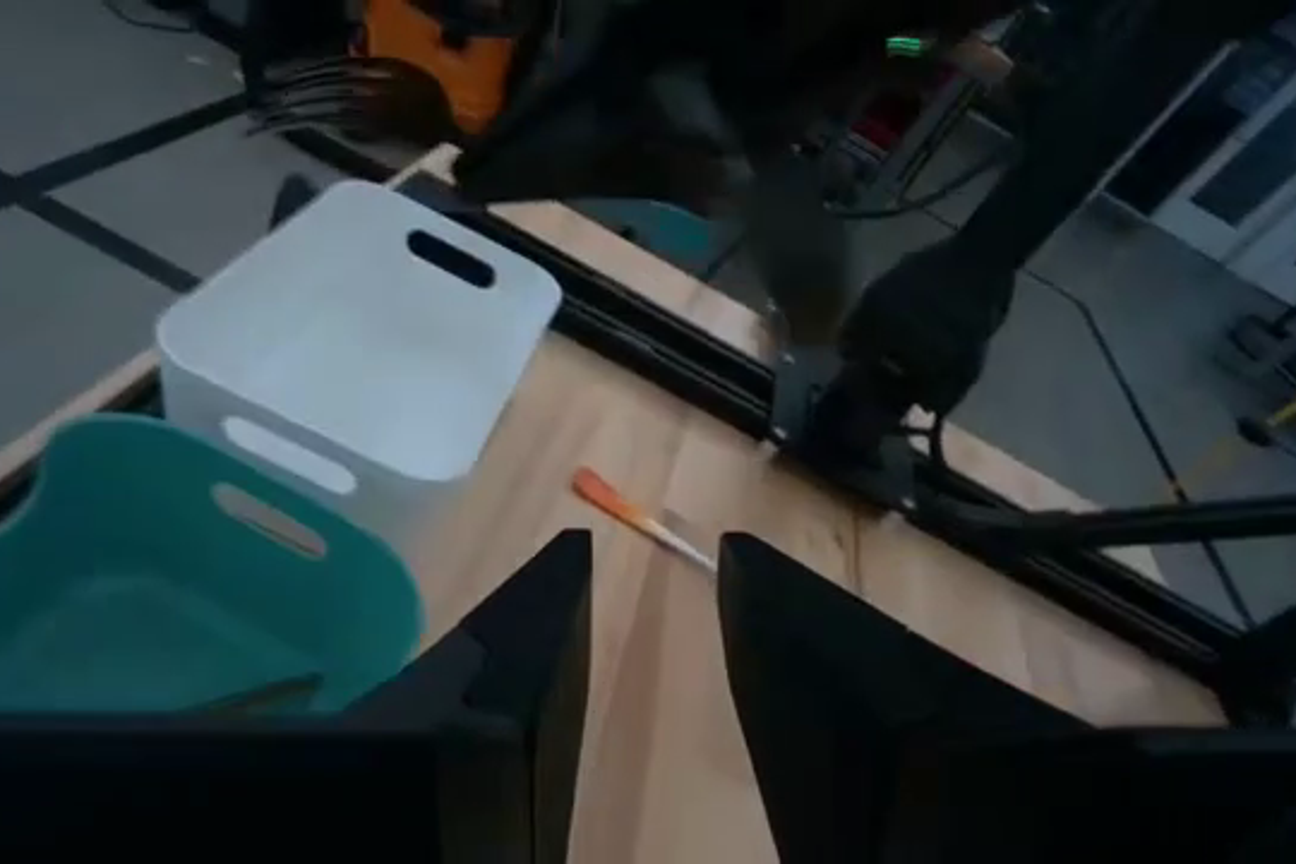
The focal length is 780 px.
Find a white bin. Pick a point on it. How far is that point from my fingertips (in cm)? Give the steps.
Where the fingertips would meet: at (669, 575), depth ≈ 11.0 cm
White bin: at (344, 358), depth ≈ 44.6 cm
Ahead = object depth − fingertip depth = 44.6 − 11.0 = 33.6 cm
Right of the fingertips ≈ -15.5 cm
Down from the fingertips ≈ -6.6 cm
Straight-line distance = √(ahead² + right² + down²) = √(33.6² + (-15.5)² + (-6.6)²) = 37.6 cm
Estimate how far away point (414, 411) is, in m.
0.44
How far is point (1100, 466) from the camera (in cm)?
271.7
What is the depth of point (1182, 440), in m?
3.22
